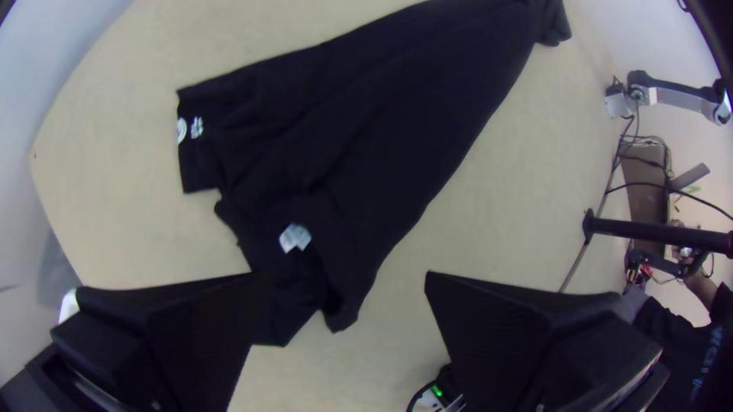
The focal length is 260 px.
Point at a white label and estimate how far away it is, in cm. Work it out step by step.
Pixel: (294, 237)
Edges: (284, 229), (304, 249)
Apparent size = sqrt((304 - 284)^2 + (249 - 229)^2) = 28 px
True size ≈ 2.5 cm
Distance = focal length * true size / apparent size = 260 * 2.5 / 28 = 23.2 cm
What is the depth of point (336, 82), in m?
0.23
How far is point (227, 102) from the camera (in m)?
0.22
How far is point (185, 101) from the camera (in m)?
0.21
